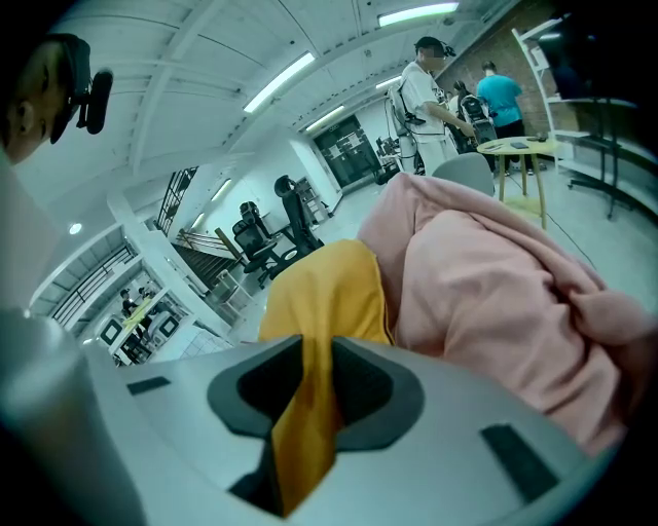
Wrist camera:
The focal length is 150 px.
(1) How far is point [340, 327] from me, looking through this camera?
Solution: About 11 centimeters.
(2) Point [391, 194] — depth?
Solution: About 21 centimeters.
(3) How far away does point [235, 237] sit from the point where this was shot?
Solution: About 262 centimeters.
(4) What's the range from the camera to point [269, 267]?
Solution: About 276 centimeters.
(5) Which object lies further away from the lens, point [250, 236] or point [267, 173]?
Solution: Point [267, 173].
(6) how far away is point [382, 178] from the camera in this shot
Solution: About 280 centimeters.
